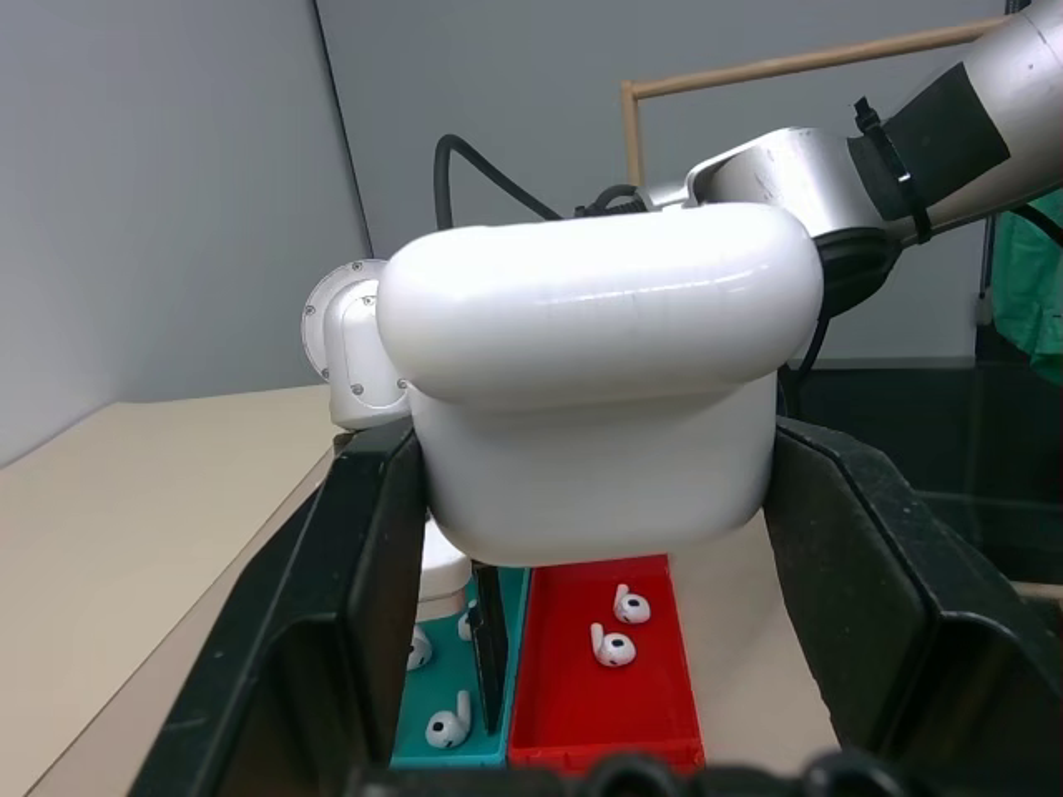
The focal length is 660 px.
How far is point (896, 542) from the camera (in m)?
0.064
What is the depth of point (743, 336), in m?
0.073
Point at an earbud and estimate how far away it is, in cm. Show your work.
Pixel: (449, 729)
Edge pixels: (431, 745), (471, 707)
Span in the image = sqrt((471 - 431)^2 + (745 - 707)^2) = 55 px
Real span ≈ 2.2 cm
Distance from the camera = focal length * real span / span in the image = 660 * 2.2 / 55 = 26.4 cm
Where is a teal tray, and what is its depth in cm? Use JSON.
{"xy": [434, 688], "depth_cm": 30.9}
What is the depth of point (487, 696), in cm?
27.8
